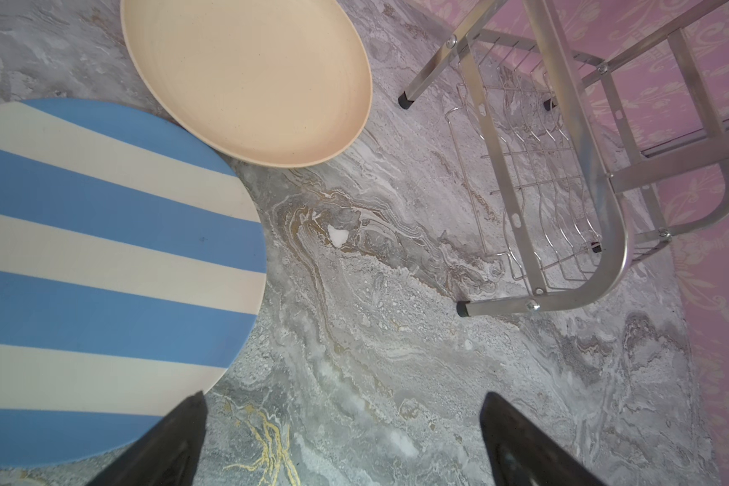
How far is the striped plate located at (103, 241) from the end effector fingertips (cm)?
18.5 cm
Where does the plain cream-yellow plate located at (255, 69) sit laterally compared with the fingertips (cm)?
Left 7.5 cm
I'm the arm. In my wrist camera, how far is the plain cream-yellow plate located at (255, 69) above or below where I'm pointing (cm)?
Up 10.6 cm
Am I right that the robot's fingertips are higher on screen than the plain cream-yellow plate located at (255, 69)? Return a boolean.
False
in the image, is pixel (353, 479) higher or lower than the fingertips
Lower
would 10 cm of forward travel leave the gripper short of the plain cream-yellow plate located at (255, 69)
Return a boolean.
True
